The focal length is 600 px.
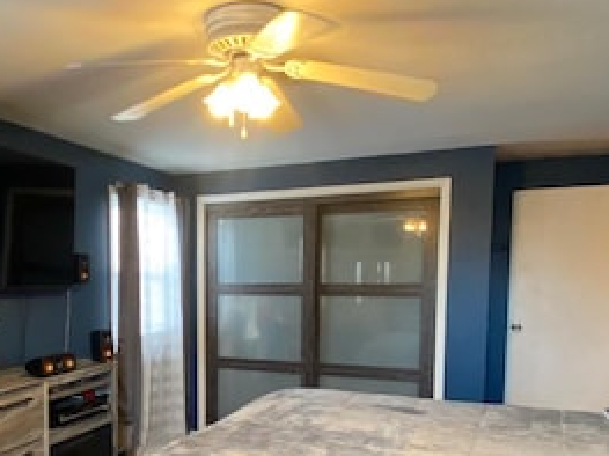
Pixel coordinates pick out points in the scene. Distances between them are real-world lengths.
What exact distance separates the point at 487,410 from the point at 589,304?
184 cm

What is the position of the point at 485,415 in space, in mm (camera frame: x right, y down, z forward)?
(847, 933, 3025)

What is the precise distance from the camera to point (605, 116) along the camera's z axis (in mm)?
3824

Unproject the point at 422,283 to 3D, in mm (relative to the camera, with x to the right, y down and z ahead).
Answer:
(813, 449, 4652)

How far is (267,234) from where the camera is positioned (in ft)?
16.6

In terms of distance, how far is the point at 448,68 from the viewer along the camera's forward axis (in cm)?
282

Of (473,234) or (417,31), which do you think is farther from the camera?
(473,234)

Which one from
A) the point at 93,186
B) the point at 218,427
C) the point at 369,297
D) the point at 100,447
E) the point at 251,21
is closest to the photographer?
the point at 251,21

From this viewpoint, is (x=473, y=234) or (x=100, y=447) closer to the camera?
(x=100, y=447)

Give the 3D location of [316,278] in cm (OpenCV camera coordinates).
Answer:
(5, 43, 487)

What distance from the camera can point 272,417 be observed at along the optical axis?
272 centimetres

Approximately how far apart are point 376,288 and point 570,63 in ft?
7.38

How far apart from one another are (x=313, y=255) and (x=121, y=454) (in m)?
2.12

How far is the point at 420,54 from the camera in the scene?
2.62 m

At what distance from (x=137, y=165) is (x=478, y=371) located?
288 cm

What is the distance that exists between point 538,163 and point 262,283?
221cm

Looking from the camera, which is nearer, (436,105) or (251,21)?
(251,21)

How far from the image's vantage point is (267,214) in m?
5.02

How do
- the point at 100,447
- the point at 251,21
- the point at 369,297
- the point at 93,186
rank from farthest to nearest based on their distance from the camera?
the point at 369,297 > the point at 93,186 > the point at 100,447 > the point at 251,21

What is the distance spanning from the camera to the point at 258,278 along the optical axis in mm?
5022

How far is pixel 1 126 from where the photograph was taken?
129 inches

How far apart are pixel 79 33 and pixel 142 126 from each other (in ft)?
4.41

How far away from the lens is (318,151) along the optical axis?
4450mm
